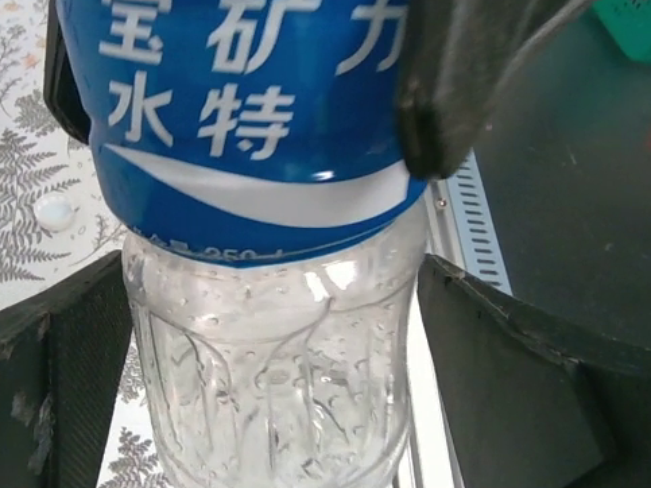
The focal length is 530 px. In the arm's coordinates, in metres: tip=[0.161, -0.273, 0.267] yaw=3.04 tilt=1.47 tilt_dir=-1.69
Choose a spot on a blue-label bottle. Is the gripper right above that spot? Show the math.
Blue-label bottle: at (251, 115)
Going straight down, the gripper lands at: (220, 435)
Offset right in the picture ≈ -0.015 m (measured in the arm's xy plane; from this camera angle, the point appears right of the landing spot)
Offset up in the picture ≈ -0.023 m (measured in the arm's xy plane; from this camera angle, the point appears above the landing spot)
Picture right, in the arm's axes = (cos(yaw), sin(yaw)) = (cos(3.04), sin(3.04)) = (-0.995, 0.101)
Picture up, in the arm's axes = (-sin(yaw), cos(yaw)) = (-0.101, -0.995)
Move = offset right · picture right + offset up · picture up = -0.015 · (-0.995, 0.101) + (-0.023) · (-0.101, -0.995) = (0.017, 0.021) m
Target = tip + move = (0.161, -0.273) + (0.017, 0.021) = (0.178, -0.252) m
Distance to move = √(0.017² + 0.021²) = 0.027 m
Lined up (within 0.02 m)? 0.027 ≥ 0.02, so no
